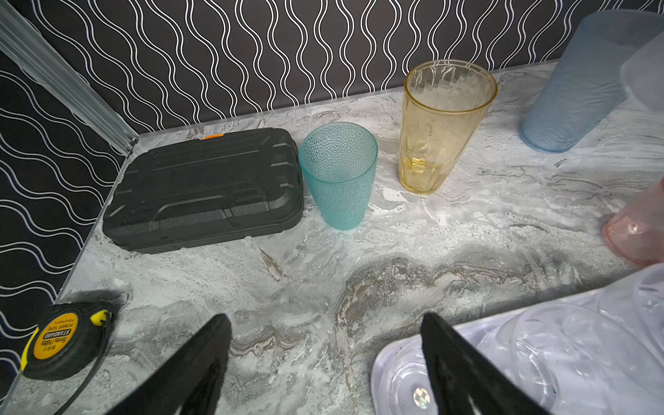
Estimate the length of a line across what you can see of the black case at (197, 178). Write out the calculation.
Actual span ≈ 14.7 cm
Edge pixels: (191, 140), (209, 243)
Apparent span = √((209 - 191)² + (243 - 140)²) = 105 px
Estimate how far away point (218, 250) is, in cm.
31.7
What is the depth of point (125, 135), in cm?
49.8
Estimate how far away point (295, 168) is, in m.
0.299
